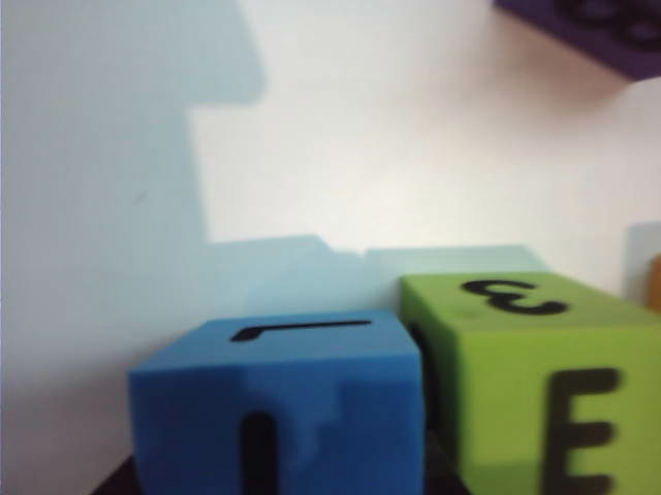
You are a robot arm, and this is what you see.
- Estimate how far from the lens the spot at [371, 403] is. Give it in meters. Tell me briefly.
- The z-distance from the camera to the spot at [371, 403] is 0.074 meters.
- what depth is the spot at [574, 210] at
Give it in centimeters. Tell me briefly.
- The spot at [574, 210] sits 14.2 centimeters from the camera.
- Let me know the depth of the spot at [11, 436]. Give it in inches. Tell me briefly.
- The depth of the spot at [11, 436] is 5.4 inches.
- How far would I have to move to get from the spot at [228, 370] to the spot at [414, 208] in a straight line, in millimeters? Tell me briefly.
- Measured in 3D, the distance from the spot at [228, 370] to the spot at [414, 208] is 82 millimeters.
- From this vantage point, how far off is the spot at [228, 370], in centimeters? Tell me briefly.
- The depth of the spot at [228, 370] is 7.3 centimeters.
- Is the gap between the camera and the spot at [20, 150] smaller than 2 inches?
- no
